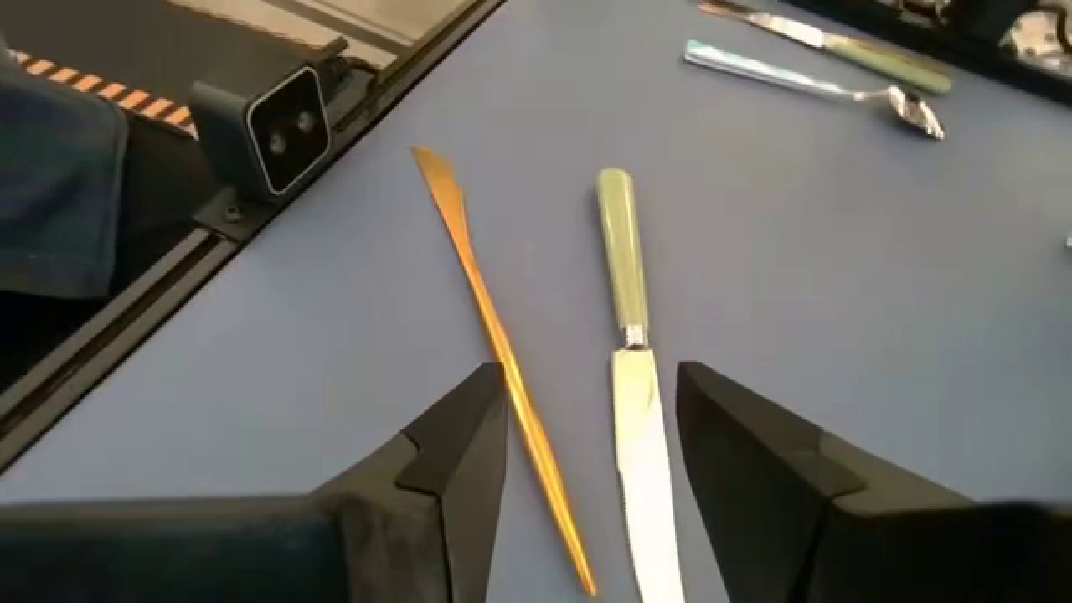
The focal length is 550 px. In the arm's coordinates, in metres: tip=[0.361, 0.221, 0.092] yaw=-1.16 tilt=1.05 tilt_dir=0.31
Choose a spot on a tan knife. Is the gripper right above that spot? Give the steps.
Tan knife: at (521, 402)
Going straight down, the gripper lands at: (517, 533)
Offset right in the image ≈ 0.000 m
Offset up in the image ≈ 0.047 m
Image right, in the arm's axes = (cos(yaw), sin(yaw)) = (cos(-1.16), sin(-1.16)) = (0.399, -0.917)
Image up, in the arm's axes = (-sin(yaw), cos(yaw)) = (0.917, 0.399)
Move = offset right · image right + offset up · image up = 0.000 · (0.399, -0.917) + 0.047 · (0.917, 0.399) = (0.043, 0.019) m
Target = tip + move = (0.361, 0.221) + (0.043, 0.019) = (0.404, 0.240) m
Distance to move = √(0.043² + 0.019²) = 0.047 m
Lined up (within 0.02 m)? 0.047 ≥ 0.02, so no
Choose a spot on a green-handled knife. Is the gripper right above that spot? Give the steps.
Green-handled knife: at (623, 270)
Going straight down, the gripper lands at: (517, 533)
Offset right in the image ≈ 0.046 m
Offset up in the image ≈ 0.115 m
Image right, in the arm's axes = (cos(yaw), sin(yaw)) = (cos(-1.16), sin(-1.16)) = (0.399, -0.917)
Image up, in the arm's axes = (-sin(yaw), cos(yaw)) = (0.917, 0.399)
Move = offset right · image right + offset up · image up = 0.046 · (0.399, -0.917) + 0.115 · (0.917, 0.399) = (0.124, 0.004) m
Target = tip + move = (0.361, 0.221) + (0.124, 0.004) = (0.485, 0.225) m
Distance to move = √(0.124² + 0.004²) = 0.124 m
Lined up (within 0.02 m)? 0.124 ≥ 0.02, so no
